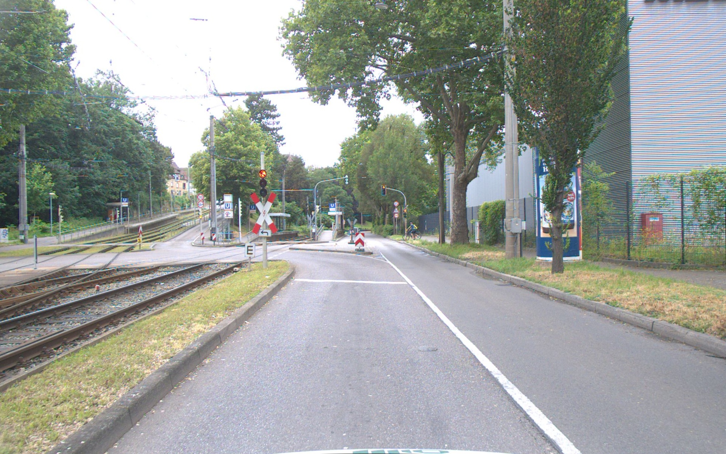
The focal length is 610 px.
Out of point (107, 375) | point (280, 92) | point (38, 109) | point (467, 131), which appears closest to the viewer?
point (107, 375)

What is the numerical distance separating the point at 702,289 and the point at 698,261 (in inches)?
292

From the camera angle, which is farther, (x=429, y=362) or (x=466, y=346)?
(x=466, y=346)

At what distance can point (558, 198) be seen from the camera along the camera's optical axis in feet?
51.7

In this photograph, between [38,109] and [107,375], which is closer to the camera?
[107,375]

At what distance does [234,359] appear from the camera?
21.9 feet

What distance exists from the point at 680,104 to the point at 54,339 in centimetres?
2627

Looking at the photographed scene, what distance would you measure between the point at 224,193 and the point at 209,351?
215ft

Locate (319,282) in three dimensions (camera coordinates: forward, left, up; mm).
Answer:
(15999, 1286, -1469)

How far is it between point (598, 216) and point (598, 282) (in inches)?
386

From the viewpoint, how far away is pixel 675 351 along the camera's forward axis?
7.66 meters

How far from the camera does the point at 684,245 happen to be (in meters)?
18.3

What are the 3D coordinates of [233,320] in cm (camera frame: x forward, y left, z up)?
(843, 187, -128)

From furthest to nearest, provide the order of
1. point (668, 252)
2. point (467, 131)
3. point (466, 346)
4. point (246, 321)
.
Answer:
point (467, 131) → point (668, 252) → point (246, 321) → point (466, 346)

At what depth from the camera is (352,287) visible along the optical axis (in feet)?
47.9

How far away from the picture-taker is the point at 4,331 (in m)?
9.54

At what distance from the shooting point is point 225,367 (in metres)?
6.46

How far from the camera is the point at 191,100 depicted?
73.8ft

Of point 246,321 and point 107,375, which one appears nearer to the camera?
point 107,375

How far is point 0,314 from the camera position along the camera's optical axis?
10819mm

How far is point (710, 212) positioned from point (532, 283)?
20.1 ft

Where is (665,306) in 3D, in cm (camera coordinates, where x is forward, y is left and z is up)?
(988, -480, -128)

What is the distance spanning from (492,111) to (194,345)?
22.7 metres
